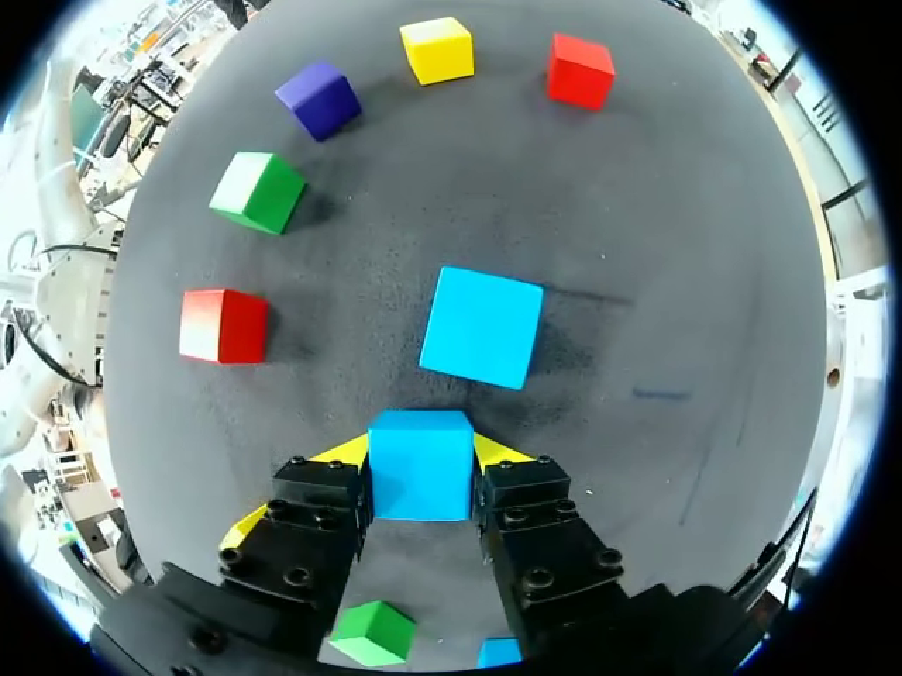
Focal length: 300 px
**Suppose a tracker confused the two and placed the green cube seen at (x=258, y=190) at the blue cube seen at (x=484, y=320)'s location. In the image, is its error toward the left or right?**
Right

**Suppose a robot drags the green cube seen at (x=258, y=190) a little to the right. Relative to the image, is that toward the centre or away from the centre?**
Toward the centre

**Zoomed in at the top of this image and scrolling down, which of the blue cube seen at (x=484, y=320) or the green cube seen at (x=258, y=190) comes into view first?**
The green cube

